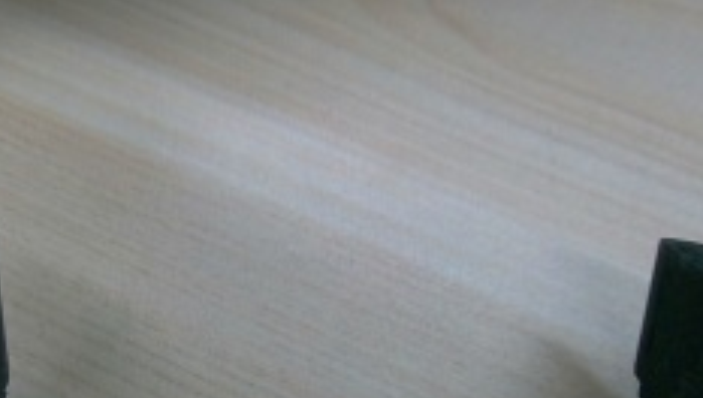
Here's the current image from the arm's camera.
1. Depth estimate for point (399, 19), please.
around 5.6 in
2. How far is point (61, 101) from me, looking through this camera?
around 4.9 in
3. For the log: distance between point (399, 19) and point (61, 101)?
around 2.8 in
4. If you measured straight from point (472, 345) to point (372, 296) with a ruler, what would you get?
around 0.7 in
5. Taking depth into account, what's the distance between point (188, 275) and point (499, 393)?
around 2.1 in
